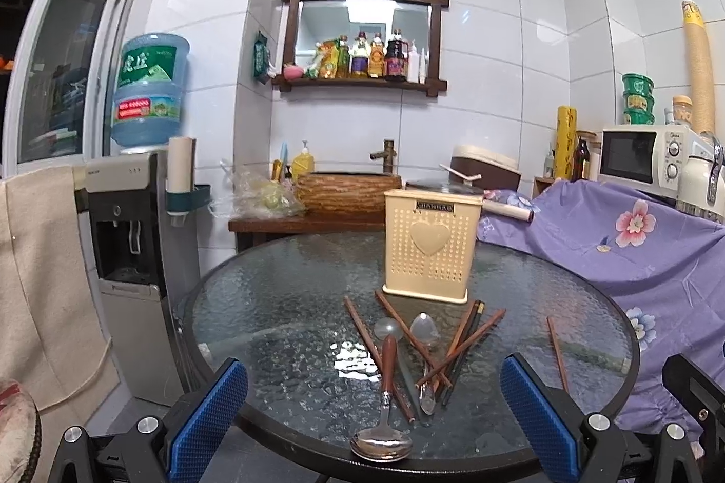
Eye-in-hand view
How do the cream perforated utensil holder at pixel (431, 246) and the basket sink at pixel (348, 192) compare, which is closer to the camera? cream perforated utensil holder
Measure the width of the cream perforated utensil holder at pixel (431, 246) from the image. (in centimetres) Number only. 13.0
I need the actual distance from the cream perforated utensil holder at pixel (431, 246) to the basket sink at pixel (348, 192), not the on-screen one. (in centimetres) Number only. 60.2
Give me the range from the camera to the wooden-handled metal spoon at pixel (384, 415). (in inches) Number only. 9.9
